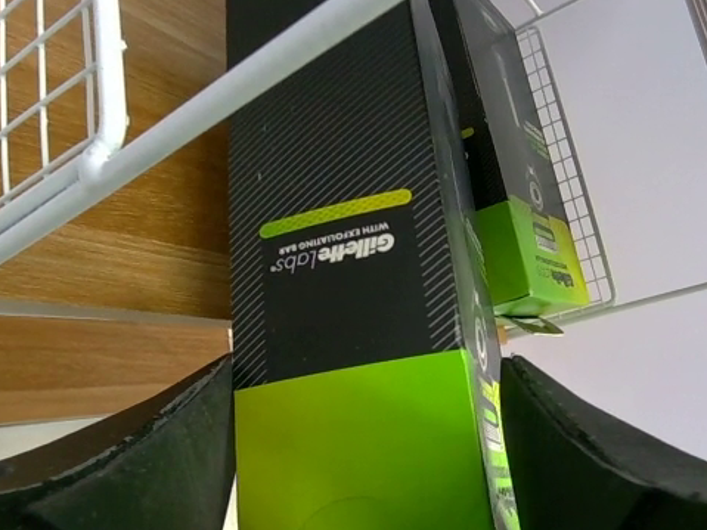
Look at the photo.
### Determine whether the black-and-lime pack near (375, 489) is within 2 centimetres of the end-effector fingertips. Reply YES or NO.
NO.

